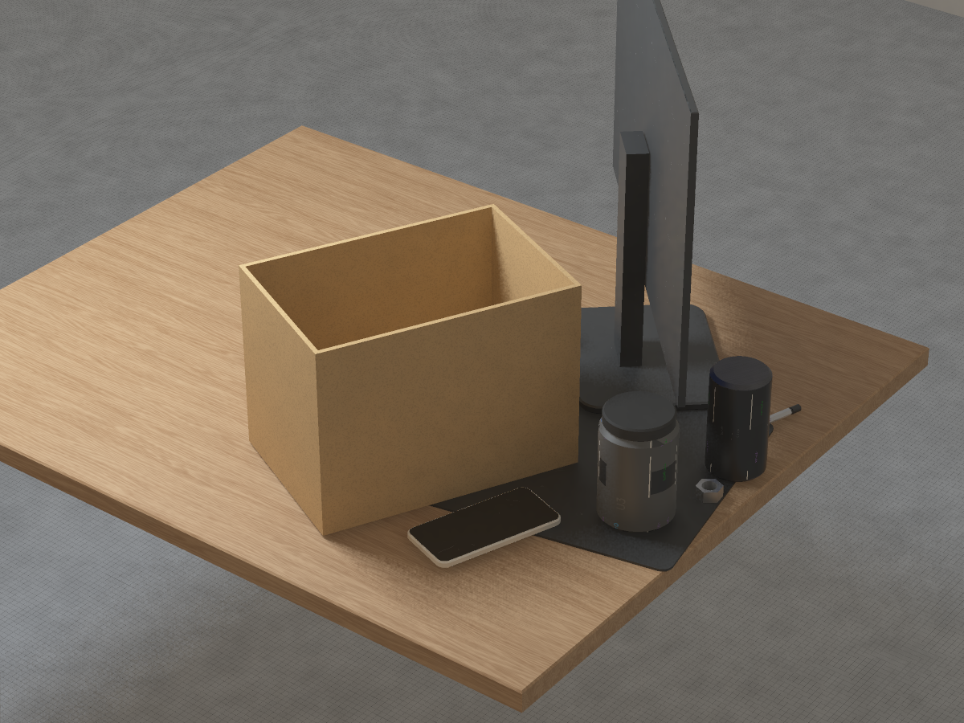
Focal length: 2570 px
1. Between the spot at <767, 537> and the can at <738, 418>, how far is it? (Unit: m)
1.24
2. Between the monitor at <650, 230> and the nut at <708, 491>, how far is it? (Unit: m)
0.31
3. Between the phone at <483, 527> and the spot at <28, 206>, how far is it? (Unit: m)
2.37
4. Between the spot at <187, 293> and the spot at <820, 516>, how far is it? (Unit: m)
1.27
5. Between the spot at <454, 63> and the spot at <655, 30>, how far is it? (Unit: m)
2.67
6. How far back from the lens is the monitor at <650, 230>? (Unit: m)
2.80
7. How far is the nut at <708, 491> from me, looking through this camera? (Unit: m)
2.69
